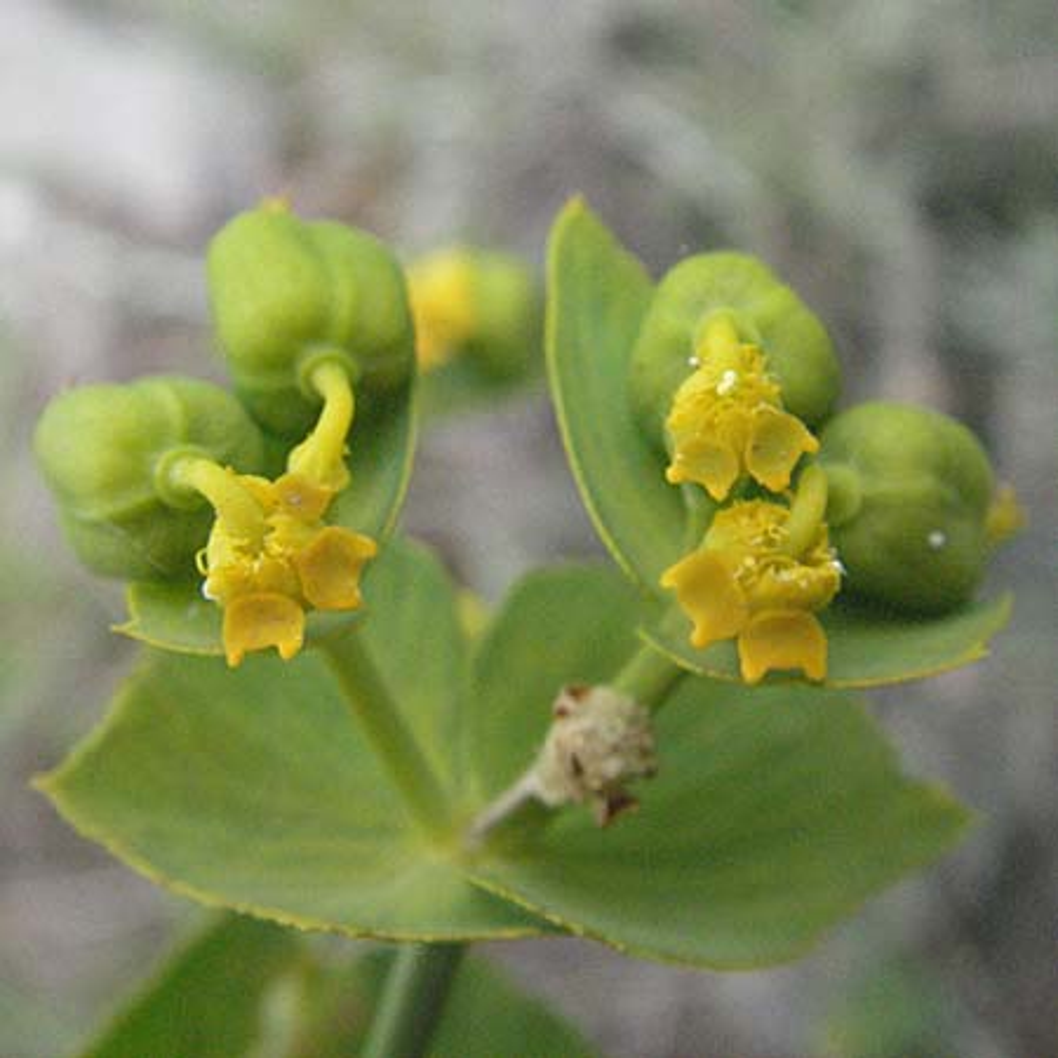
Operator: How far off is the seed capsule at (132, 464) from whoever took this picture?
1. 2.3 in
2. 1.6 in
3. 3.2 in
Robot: 2.
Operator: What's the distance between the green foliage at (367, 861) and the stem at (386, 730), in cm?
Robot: 0.3 cm
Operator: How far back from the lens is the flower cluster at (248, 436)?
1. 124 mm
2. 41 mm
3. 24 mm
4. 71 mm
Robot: 2.
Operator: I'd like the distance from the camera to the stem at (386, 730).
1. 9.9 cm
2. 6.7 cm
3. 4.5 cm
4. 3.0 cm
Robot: 3.
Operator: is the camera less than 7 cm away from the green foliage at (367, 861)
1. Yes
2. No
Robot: 1.
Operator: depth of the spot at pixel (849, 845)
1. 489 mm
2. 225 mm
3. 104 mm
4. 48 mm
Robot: 4.
